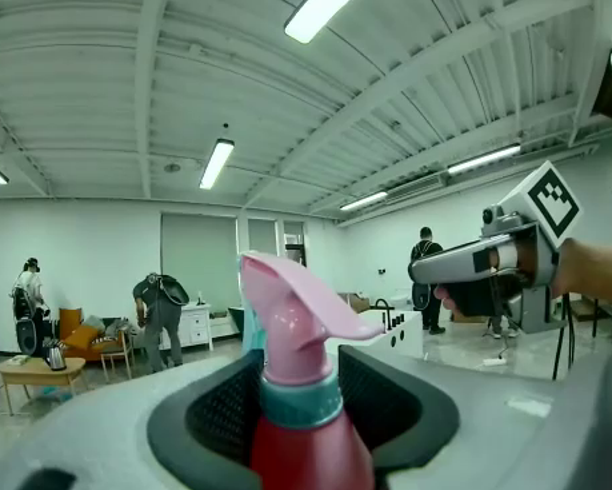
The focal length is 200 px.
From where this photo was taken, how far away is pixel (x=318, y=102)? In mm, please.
I'd estimate 1933 mm.
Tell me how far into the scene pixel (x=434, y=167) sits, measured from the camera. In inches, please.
Looks like 138.1 in.
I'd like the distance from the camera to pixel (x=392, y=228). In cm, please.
505.1 cm from the camera.
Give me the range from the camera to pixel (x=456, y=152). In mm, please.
Depth: 2999 mm.
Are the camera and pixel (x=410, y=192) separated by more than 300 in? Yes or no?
No
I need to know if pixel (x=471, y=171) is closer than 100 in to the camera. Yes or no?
No
